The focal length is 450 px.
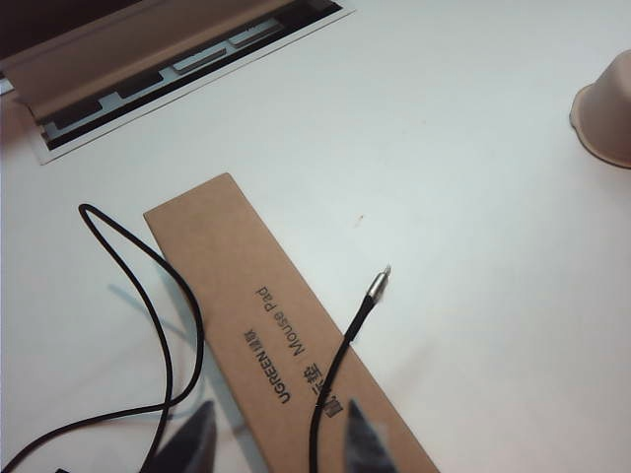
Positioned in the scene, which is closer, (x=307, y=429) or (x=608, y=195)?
(x=307, y=429)

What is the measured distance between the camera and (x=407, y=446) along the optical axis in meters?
0.21

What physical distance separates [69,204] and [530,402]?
40.8 centimetres

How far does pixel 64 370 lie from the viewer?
1.050 feet

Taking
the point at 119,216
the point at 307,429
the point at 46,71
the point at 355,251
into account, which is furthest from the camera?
the point at 46,71

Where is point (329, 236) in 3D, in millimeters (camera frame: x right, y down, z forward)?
(5, -1, 366)

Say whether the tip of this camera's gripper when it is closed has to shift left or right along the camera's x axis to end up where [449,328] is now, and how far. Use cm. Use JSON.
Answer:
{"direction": "right", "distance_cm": 9.6}

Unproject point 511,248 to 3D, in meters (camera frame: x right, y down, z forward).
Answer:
(0.143, 0.009, 0.342)

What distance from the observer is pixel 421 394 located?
28.7cm

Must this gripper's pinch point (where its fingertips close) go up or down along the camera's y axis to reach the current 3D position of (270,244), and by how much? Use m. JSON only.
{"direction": "up", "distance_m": 0.033}

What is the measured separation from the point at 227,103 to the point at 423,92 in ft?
0.67

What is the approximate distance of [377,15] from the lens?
548 mm

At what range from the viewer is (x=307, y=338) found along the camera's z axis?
0.25m

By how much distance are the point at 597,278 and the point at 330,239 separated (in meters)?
0.20

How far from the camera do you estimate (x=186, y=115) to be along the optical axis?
47.2 centimetres

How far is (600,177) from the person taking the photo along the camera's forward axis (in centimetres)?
37.2

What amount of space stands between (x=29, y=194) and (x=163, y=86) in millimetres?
182

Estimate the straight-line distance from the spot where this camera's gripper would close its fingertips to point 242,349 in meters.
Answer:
0.16

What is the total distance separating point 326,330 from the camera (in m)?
0.25

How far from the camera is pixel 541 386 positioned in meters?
0.28

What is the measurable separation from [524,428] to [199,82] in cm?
45.2

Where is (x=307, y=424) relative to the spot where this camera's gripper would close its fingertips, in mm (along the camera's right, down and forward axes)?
(1, 54, 126)

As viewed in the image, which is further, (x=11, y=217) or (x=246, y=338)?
(x=11, y=217)

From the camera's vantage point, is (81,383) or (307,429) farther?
(81,383)

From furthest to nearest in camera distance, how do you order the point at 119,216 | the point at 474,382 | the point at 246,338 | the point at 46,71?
1. the point at 46,71
2. the point at 119,216
3. the point at 474,382
4. the point at 246,338

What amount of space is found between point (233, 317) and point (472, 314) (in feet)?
0.55

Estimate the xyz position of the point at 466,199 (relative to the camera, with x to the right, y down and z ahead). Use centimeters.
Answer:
(11.9, -3.2, 37.4)
